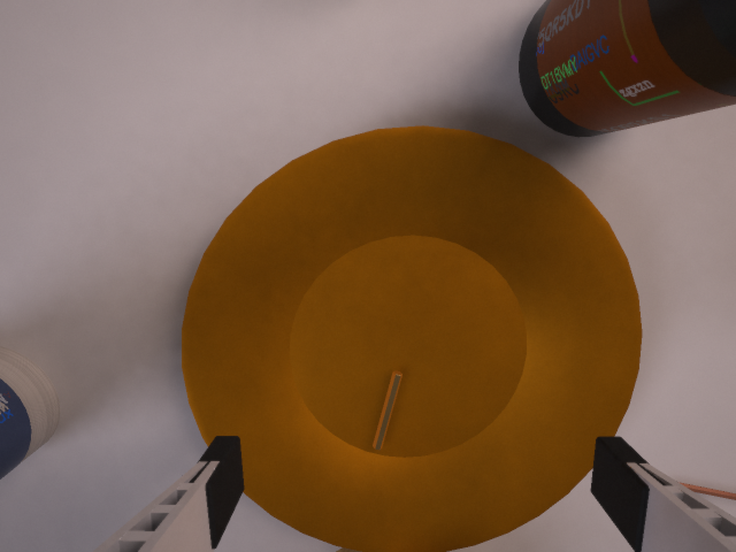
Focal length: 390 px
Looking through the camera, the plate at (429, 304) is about 0.154 m away.
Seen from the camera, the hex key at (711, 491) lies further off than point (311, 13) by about 0.043 m.
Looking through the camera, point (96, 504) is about 0.177 m away.
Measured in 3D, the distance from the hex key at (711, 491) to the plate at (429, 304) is 0.162 m.
